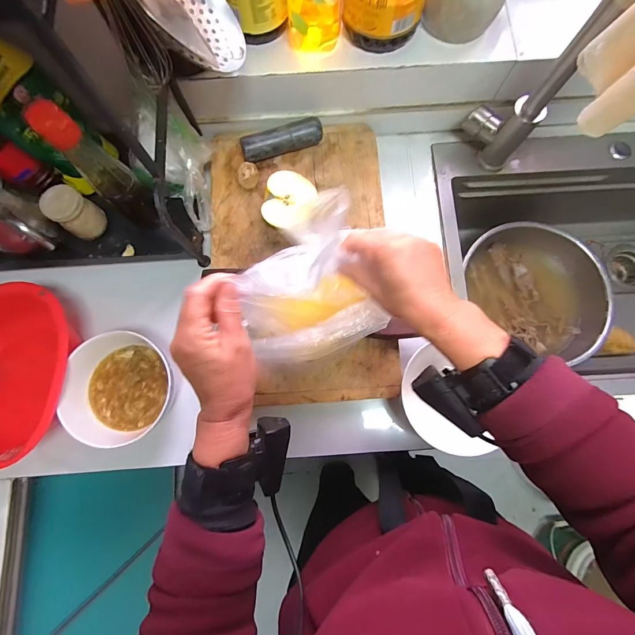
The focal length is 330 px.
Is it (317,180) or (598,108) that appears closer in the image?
(598,108)

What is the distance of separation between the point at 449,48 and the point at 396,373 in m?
0.488

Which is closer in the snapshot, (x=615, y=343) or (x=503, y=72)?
(x=503, y=72)

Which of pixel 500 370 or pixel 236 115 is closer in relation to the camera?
pixel 500 370

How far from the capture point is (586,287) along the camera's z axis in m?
0.668

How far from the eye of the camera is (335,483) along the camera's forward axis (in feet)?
3.627

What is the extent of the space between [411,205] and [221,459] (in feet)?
1.653

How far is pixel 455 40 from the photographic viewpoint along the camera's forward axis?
0.479 meters

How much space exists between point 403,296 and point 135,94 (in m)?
0.484

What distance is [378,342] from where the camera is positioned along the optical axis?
1.628 ft

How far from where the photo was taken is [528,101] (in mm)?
464

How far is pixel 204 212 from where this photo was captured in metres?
0.511

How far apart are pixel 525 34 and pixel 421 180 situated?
0.246 meters

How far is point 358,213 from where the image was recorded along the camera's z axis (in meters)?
0.529

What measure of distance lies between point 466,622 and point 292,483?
45.79 inches

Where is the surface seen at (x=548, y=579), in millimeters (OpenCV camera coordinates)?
(145, 164, 205)

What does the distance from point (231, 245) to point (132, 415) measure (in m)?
0.295

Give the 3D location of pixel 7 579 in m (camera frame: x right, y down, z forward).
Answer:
(-0.449, 0.380, 0.474)

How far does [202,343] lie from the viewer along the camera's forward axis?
26.2 centimetres

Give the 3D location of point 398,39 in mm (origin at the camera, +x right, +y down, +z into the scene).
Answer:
(116, -400, 470)

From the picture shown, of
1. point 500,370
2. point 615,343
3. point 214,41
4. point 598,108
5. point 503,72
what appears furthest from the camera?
point 615,343

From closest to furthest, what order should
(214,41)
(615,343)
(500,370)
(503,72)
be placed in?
1. (500,370)
2. (214,41)
3. (503,72)
4. (615,343)

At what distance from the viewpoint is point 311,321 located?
1.257 ft
